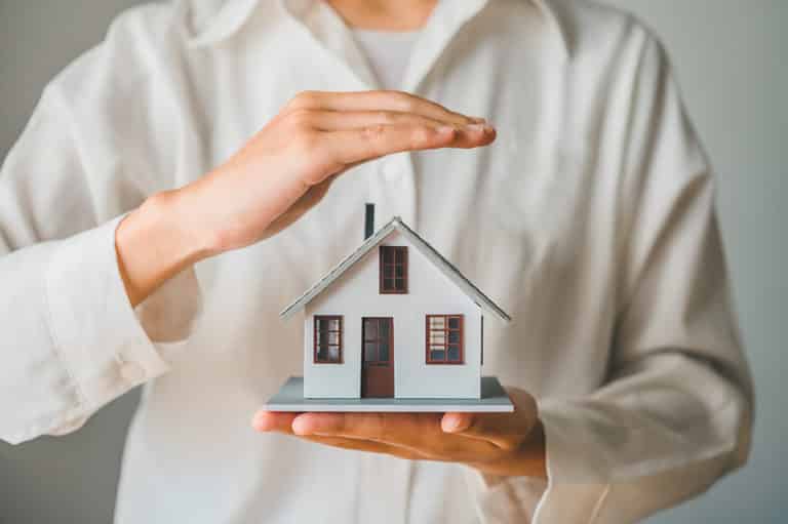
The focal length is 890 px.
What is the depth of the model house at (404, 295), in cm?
54.1
